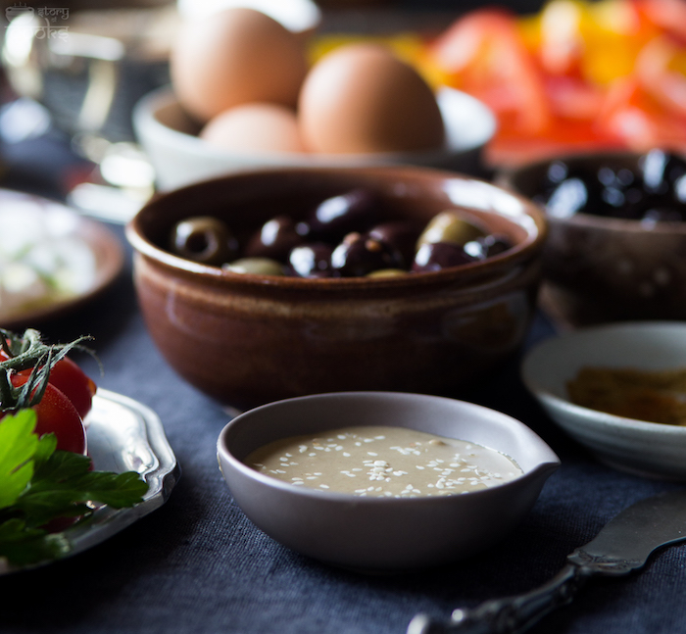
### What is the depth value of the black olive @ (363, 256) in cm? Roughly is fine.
approximately 35cm

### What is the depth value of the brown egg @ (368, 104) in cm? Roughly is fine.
approximately 44cm

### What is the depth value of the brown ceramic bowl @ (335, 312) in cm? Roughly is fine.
approximately 33cm

